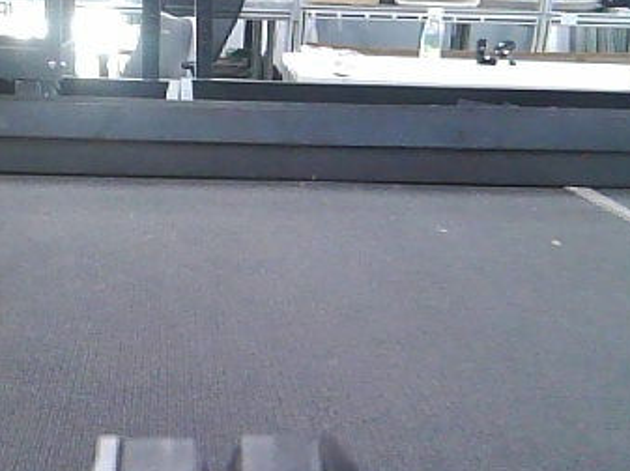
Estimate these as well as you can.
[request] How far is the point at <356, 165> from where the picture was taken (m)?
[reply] 1.02m.
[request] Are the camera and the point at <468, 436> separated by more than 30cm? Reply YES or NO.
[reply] YES.
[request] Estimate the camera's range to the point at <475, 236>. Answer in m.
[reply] 0.85m.
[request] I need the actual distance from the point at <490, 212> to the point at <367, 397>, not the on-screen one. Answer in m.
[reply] 0.44m.
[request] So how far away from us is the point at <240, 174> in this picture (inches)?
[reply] 39in.
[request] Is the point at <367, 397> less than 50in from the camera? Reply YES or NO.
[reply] YES.
